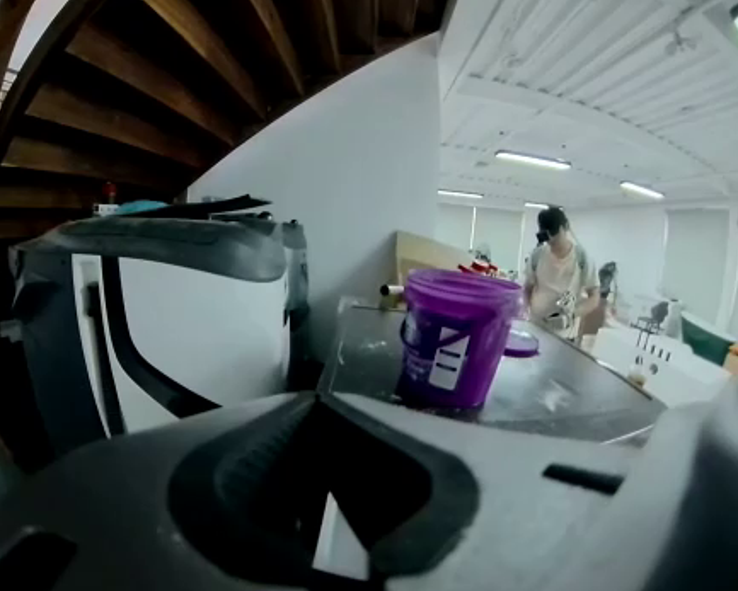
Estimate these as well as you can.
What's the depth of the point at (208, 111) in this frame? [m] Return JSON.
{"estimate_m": 0.977}

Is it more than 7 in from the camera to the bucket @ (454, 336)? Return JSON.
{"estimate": true}

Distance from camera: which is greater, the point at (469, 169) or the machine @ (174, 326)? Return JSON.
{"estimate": "point at (469, 169)"}

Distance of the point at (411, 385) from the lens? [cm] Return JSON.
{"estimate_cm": 36.8}

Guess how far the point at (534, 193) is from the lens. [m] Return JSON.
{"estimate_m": 4.648}

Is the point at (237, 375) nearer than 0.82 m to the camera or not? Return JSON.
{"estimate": true}

